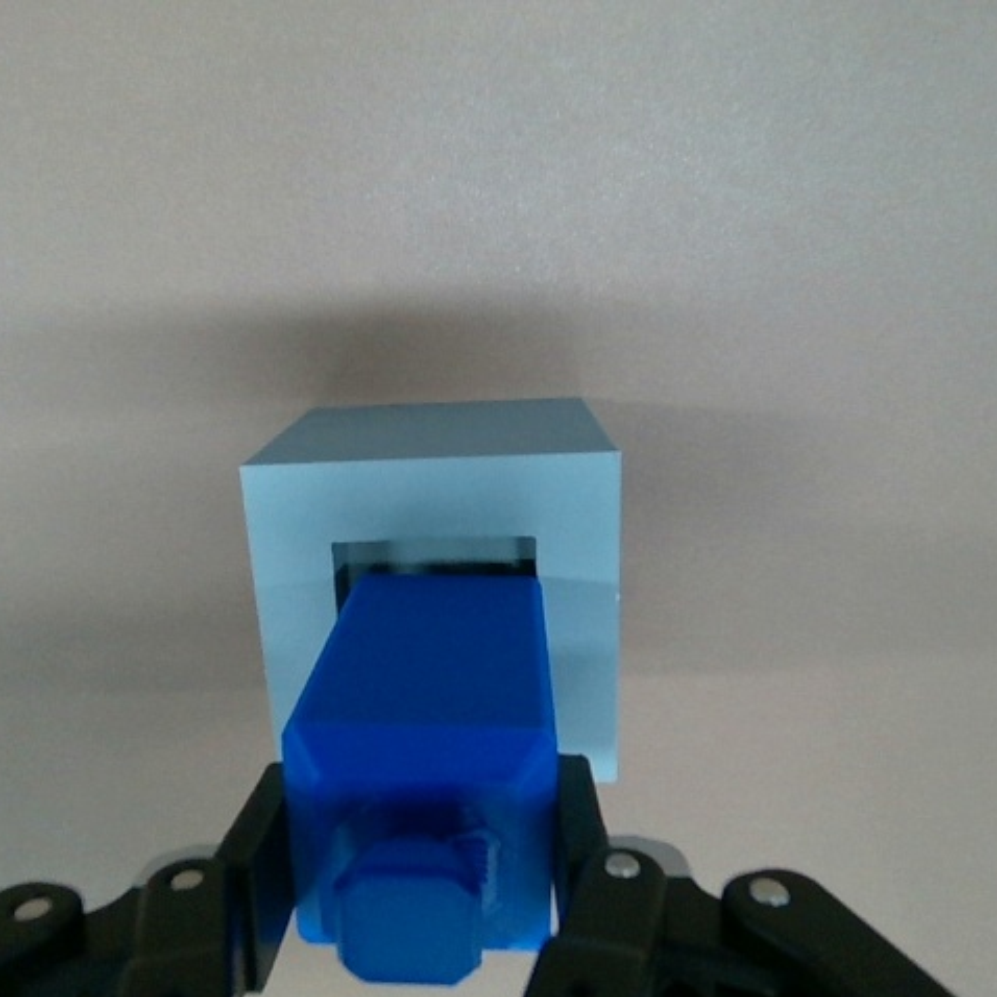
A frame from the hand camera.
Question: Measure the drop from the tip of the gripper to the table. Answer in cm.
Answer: I'd estimate 12.6 centimeters.

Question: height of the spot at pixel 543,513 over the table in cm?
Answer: Its height is 7.9 centimeters.

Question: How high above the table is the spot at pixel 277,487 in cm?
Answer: Its height is 7.9 centimeters.

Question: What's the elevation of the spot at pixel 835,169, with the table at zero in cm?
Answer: It's 0.0 centimeters up.

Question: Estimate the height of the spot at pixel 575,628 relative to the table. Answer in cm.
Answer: Its height is 7.8 centimeters.

